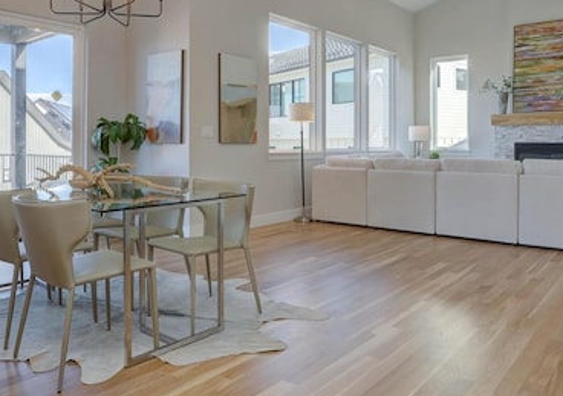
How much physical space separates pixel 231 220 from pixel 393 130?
6.83 m

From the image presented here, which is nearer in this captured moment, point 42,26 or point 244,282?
point 244,282

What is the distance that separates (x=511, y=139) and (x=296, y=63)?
4.02 metres

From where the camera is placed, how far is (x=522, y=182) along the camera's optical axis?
4.79 meters

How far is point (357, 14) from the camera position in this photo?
302 inches

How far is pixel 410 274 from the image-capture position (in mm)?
3846

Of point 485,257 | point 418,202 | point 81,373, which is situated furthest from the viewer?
point 418,202

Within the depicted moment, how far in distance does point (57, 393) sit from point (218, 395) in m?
0.66

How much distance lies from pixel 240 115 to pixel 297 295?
9.74 feet

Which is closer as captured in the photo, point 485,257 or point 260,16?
point 485,257

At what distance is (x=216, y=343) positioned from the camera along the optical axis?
2521 millimetres

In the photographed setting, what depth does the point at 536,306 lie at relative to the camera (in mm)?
3135

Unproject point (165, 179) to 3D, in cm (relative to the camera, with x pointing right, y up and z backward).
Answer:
(-84, 14, -336)

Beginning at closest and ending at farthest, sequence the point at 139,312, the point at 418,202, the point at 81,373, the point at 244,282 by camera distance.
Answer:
the point at 81,373 < the point at 139,312 < the point at 244,282 < the point at 418,202

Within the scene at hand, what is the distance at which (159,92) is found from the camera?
5.38m

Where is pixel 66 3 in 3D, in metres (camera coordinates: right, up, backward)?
(-2.41, 2.18, -5.03)

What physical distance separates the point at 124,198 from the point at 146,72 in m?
3.46

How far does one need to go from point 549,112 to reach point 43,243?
25.9 ft

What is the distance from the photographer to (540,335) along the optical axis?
2.66m

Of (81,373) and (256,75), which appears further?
(256,75)

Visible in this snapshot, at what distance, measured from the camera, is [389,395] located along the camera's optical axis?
2.01 meters

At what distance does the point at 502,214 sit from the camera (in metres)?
4.93

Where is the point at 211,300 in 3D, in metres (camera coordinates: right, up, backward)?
(-0.47, -0.68, -3.21)
